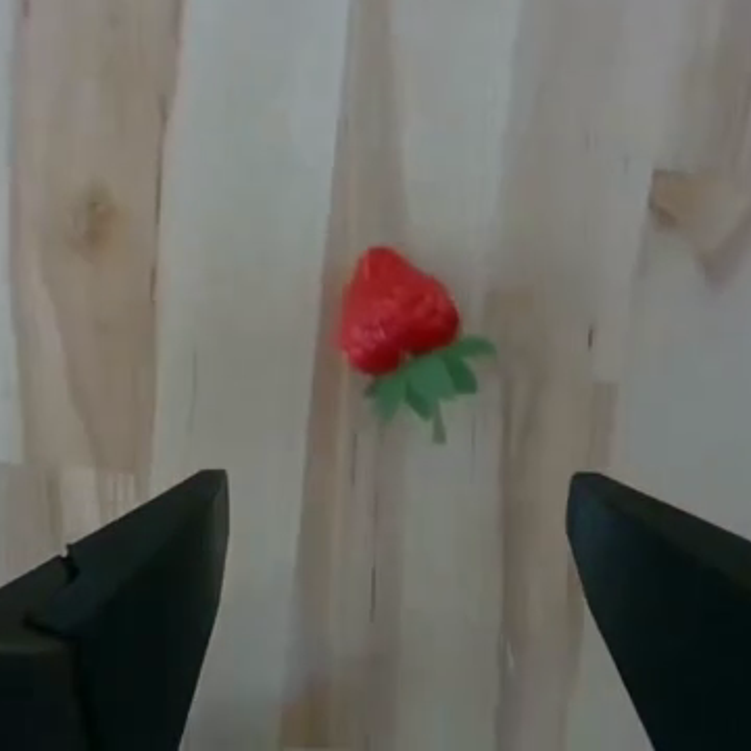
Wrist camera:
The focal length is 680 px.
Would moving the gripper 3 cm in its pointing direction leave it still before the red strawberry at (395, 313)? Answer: Yes
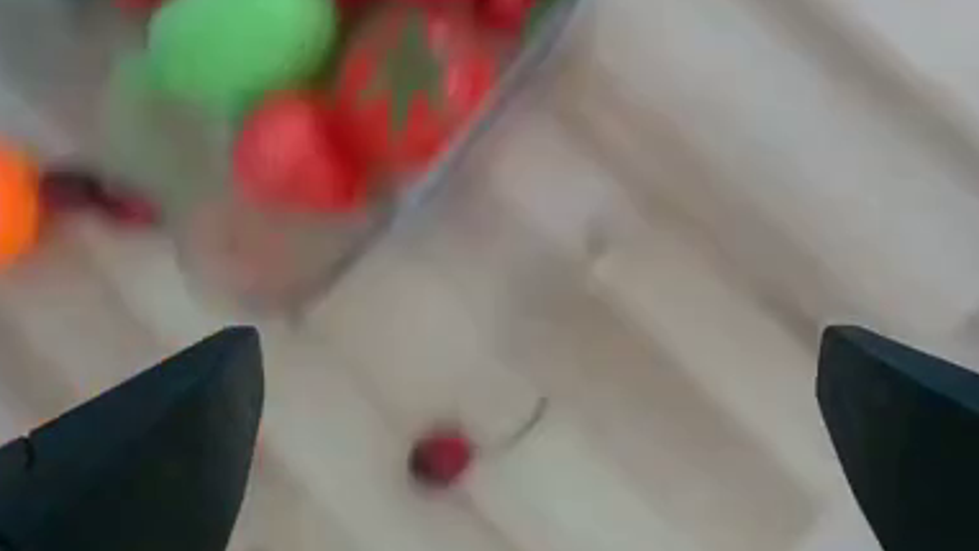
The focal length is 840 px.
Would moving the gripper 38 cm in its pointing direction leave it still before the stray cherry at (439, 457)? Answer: No
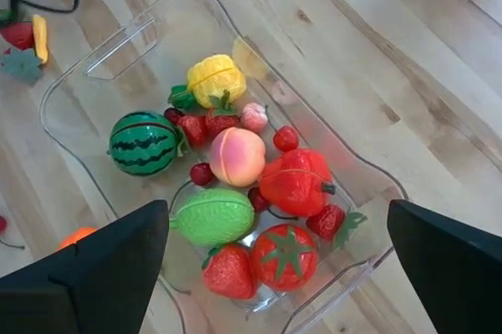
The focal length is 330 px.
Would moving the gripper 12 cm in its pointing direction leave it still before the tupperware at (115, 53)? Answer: Yes
